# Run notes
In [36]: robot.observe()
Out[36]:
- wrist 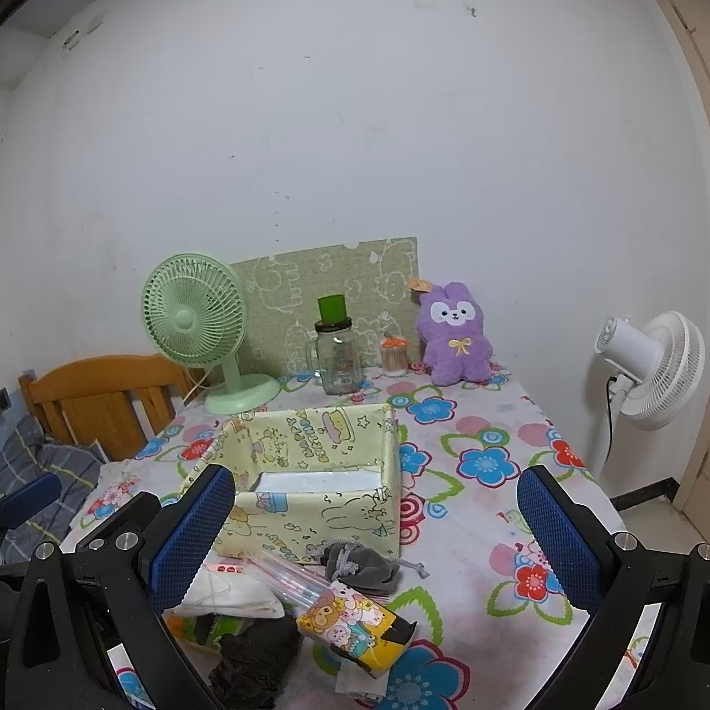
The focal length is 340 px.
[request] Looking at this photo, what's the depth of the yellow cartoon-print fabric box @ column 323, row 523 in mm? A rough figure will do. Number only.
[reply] 260
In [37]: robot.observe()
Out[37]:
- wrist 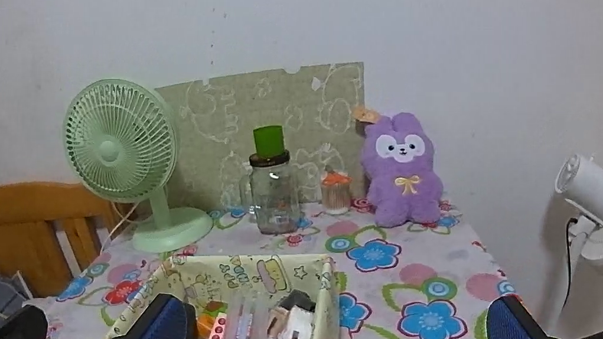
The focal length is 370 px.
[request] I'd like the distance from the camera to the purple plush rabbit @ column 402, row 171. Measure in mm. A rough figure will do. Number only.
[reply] 626
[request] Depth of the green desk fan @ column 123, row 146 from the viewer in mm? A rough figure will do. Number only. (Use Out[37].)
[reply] 492
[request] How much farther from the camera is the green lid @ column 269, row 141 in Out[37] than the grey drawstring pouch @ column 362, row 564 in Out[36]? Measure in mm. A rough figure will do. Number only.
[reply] 366
